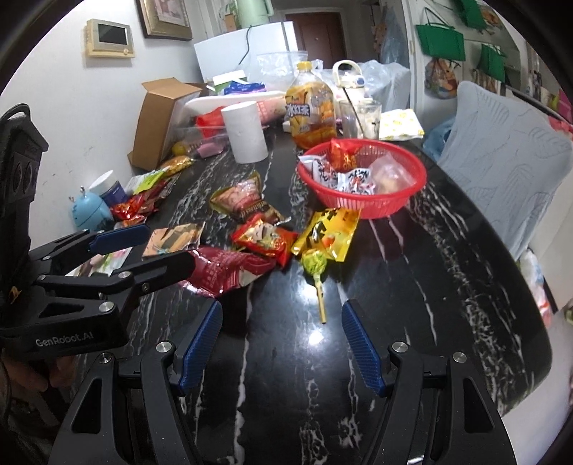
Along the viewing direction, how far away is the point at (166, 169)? Approximately 18.6 inches.
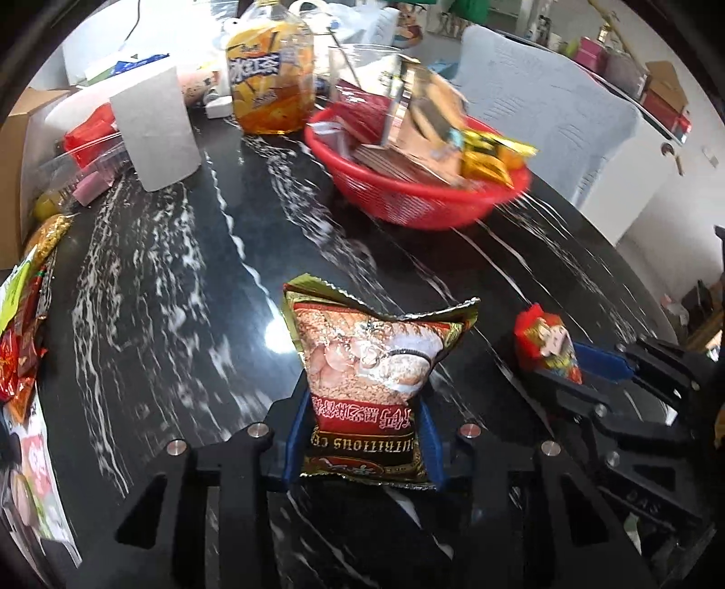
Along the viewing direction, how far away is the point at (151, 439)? Approximately 4.4 inches.
